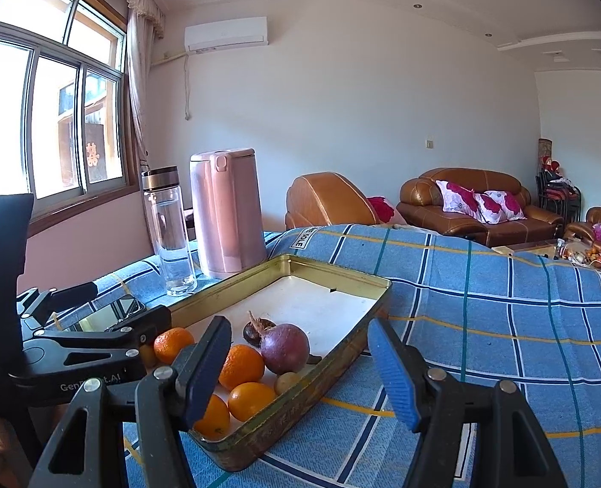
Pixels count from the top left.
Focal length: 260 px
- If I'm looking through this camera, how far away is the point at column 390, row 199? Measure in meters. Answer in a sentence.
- The point at column 390, row 199 sits 2.68 metres from the camera.
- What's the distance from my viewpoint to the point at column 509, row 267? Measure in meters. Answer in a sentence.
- Along the camera's viewing axis, the point at column 509, row 267 is 0.32 metres out.
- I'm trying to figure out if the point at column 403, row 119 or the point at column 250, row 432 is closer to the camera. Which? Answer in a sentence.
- Of the point at column 403, row 119 and the point at column 250, row 432, the lower depth value goes to the point at column 250, row 432.
